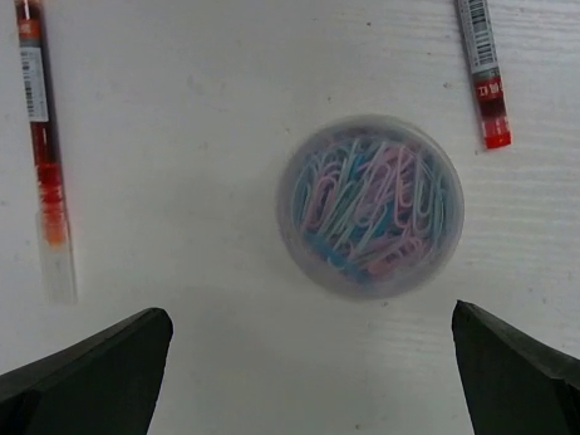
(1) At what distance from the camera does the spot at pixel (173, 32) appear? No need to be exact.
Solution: 21 centimetres.
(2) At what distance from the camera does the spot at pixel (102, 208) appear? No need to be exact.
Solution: 23 centimetres.
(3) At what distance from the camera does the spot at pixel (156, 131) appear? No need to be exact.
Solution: 22 centimetres.
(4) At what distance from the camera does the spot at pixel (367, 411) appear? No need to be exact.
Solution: 22 centimetres.
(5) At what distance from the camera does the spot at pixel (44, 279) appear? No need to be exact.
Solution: 25 centimetres.
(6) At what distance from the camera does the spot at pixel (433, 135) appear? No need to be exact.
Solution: 19 centimetres.
